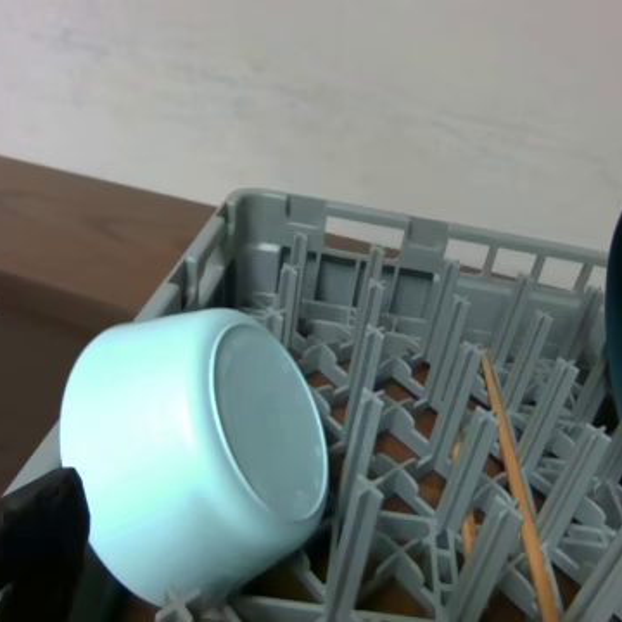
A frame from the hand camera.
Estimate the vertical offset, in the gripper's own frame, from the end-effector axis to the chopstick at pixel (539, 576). down: 15.6 cm
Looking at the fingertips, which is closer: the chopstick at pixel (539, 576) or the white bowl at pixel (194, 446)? the white bowl
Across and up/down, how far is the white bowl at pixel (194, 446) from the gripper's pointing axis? left: 5.7 cm / down: 4.4 cm
